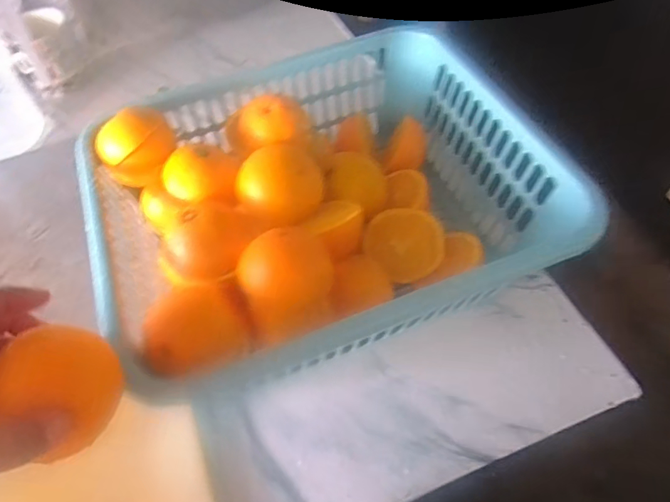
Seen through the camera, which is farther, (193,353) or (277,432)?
(277,432)

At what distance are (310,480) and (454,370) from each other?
0.514 feet

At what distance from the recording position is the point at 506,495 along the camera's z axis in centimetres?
96.8

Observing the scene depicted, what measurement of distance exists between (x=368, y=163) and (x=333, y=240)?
0.123m

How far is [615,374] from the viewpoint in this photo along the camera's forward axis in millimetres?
429

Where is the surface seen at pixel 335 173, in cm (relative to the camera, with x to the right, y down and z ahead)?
(0.0, -7.4, 45.0)

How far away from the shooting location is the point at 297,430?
1.306 ft

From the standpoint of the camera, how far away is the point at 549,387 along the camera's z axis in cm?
41.6

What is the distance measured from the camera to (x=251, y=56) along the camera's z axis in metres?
0.737

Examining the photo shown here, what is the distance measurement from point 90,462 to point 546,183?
445mm

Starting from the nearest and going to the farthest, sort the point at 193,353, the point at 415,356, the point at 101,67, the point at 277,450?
the point at 193,353, the point at 277,450, the point at 415,356, the point at 101,67

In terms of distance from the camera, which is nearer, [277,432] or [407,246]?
[277,432]

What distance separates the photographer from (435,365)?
43.1 cm

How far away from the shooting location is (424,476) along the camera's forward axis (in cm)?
38.3

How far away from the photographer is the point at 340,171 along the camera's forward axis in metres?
0.452

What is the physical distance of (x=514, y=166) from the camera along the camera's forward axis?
1.448 feet

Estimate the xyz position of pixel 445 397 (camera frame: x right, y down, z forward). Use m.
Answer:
(0.095, 0.128, 0.416)

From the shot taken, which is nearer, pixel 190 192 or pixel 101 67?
pixel 190 192

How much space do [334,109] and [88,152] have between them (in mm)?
268

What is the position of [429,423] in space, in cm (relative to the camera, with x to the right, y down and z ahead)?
(7.9, 14.6, 40.5)

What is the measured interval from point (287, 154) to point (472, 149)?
0.207m

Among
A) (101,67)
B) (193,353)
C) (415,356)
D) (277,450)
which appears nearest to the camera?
(193,353)

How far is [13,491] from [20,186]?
376mm
